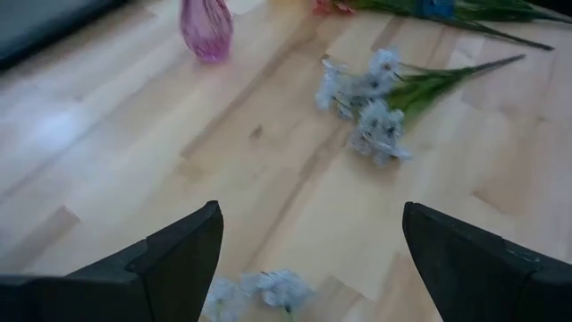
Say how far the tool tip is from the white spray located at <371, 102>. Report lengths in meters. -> 0.230 m
